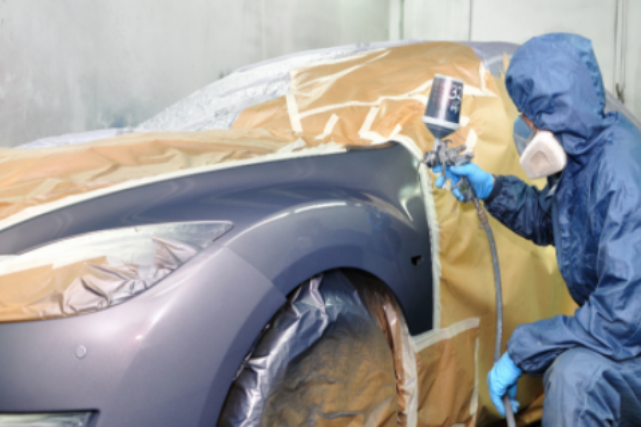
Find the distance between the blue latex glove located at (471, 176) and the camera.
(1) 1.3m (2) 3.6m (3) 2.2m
(3)
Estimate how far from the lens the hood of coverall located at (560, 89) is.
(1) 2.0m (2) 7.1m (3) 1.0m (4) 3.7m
(1)
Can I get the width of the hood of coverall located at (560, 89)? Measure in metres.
0.3m
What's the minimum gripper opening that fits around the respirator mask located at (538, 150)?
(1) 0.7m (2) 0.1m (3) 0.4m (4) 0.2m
(2)
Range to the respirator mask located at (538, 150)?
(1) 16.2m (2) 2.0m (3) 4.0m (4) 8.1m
(2)
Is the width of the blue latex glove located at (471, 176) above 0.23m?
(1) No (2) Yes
(1)
